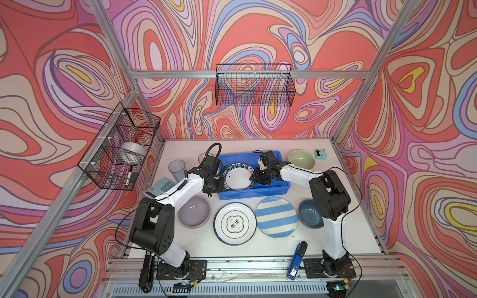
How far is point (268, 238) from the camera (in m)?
0.82
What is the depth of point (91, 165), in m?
0.63
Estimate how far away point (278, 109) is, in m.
1.12
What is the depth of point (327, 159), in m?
1.13
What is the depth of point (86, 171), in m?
0.61
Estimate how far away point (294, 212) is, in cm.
89.8
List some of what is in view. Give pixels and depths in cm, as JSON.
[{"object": "lilac bowl", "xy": [195, 213], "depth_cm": 86.9}, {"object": "blue black handheld tool", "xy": [292, 273], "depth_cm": 71.1}, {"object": "small mint timer box", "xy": [321, 154], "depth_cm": 113.5}, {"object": "white tape roll", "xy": [129, 152], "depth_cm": 70.7}, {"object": "black device at base", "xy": [145, 281], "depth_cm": 66.9}]
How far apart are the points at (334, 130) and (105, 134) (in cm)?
129.8
